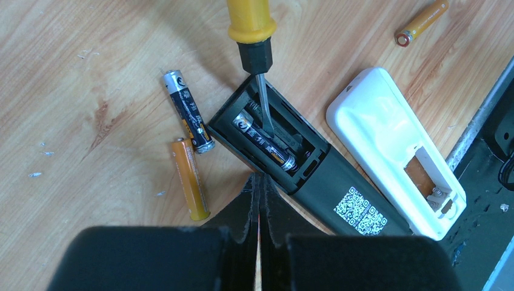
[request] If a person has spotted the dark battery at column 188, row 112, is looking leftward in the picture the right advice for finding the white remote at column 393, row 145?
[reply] no
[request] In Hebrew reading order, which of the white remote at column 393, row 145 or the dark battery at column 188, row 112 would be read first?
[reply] the white remote
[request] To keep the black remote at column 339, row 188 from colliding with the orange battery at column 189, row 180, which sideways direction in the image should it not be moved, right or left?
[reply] left
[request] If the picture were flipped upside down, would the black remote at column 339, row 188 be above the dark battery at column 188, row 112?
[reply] yes
